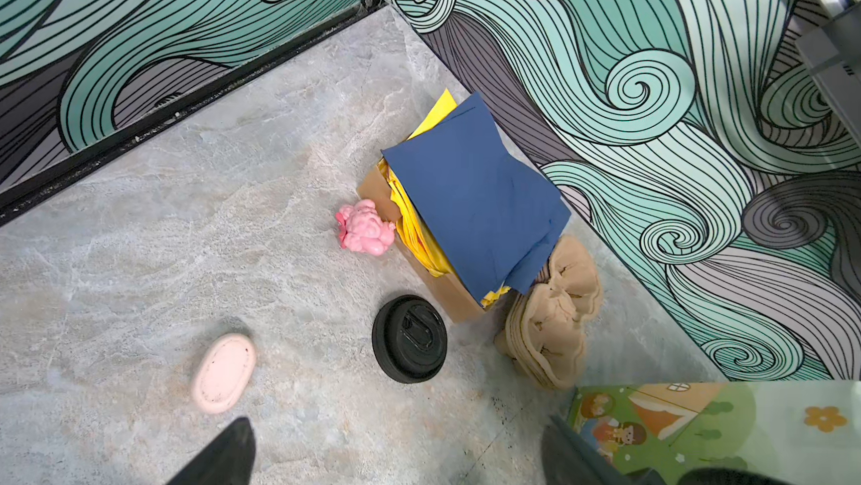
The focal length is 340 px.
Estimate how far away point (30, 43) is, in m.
0.240
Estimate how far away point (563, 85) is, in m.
0.589
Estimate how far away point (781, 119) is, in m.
0.482
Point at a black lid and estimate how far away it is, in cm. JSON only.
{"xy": [410, 343], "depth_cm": 35.4}
